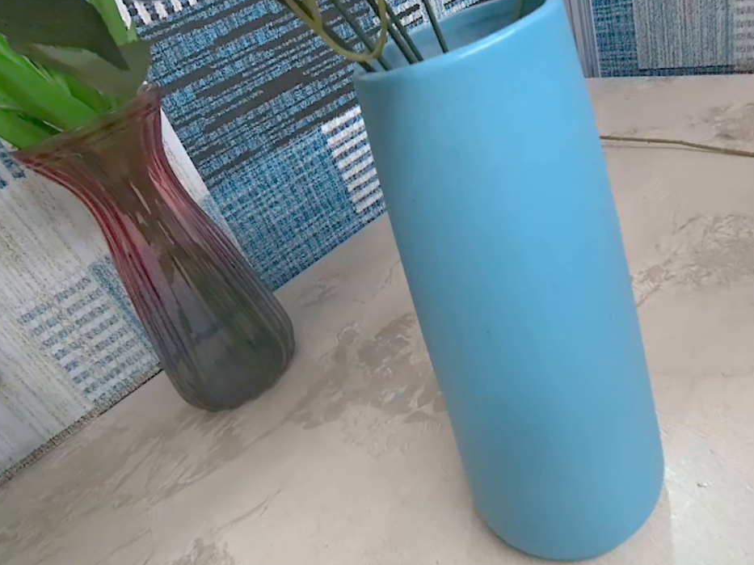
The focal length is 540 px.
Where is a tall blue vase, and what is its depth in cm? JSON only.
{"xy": [482, 128], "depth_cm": 15.8}
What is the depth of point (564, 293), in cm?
18.5
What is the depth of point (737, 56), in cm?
66.7
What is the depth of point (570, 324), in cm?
19.1
